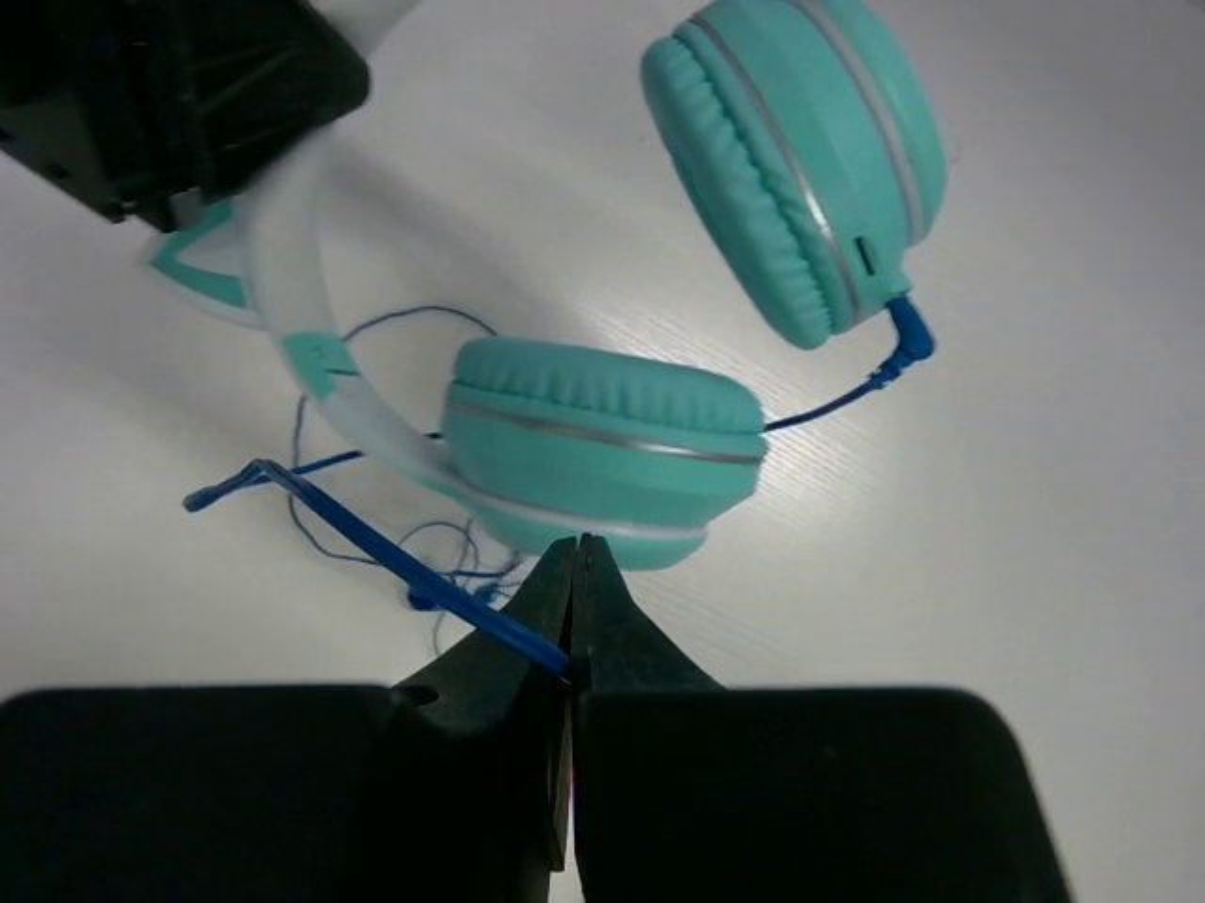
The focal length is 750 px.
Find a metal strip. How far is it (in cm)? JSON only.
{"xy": [541, 424], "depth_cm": 17.8}
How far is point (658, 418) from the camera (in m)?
0.177
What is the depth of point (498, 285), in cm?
38.0
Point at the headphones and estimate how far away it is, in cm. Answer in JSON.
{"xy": [793, 117], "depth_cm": 16.4}
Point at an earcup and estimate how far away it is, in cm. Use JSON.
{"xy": [584, 433], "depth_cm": 17.6}
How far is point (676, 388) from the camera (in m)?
0.180
